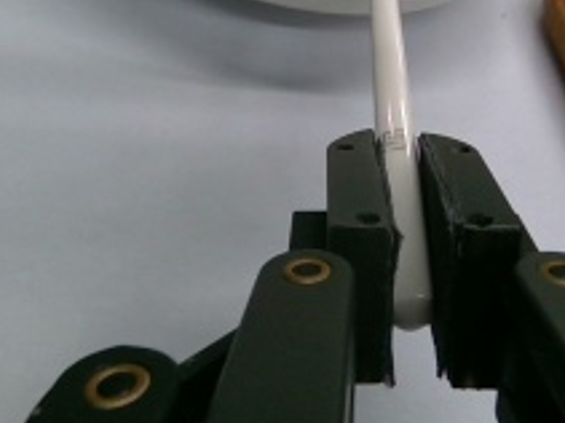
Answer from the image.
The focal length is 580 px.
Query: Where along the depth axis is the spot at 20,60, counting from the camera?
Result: In this image, the depth of the spot at 20,60 is roughly 5.8 inches.
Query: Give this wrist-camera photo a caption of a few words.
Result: Gripper holding a white rod
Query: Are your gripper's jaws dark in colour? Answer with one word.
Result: Yes
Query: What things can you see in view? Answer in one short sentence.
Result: I can see my dark gripper, a slim white rod, part of a pale rounded object, a pale surface and a bit of something brown at the edge.
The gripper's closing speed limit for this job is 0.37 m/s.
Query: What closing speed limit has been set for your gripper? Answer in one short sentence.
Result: The closing speed limit is 0.37 m/s.
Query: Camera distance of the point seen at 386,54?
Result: Seen from the camera, the point seen at 386,54 lies at a depth of 4.7 inches.
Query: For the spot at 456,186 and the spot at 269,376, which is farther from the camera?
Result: Between the spot at 456,186 and the spot at 269,376, the object deeper in the scene is the spot at 456,186.
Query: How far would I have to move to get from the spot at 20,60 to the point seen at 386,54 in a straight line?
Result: The direct distance between the spot at 20,60 and the point seen at 386,54 works out to 3.6 inches.
